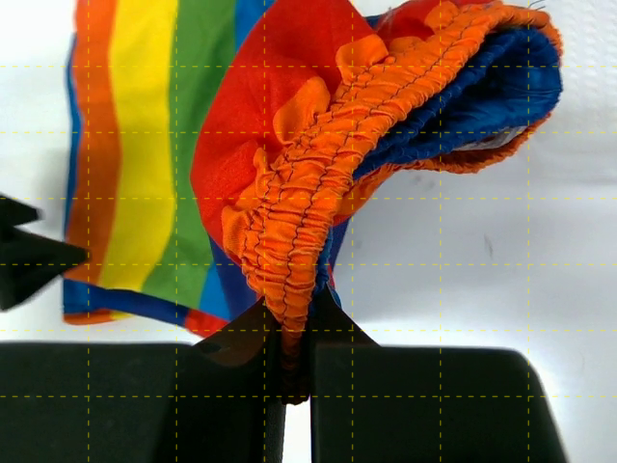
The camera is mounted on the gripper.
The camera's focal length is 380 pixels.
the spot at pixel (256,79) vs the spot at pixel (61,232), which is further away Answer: the spot at pixel (61,232)
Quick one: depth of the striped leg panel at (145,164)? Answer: 38.4 cm
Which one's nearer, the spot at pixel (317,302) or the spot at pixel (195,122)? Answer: the spot at pixel (317,302)
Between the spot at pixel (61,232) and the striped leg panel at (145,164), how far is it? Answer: 13.4 cm
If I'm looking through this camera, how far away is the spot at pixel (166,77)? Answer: 37.4 cm
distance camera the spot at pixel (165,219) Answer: 37.8 cm
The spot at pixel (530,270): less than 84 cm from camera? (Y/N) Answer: Y
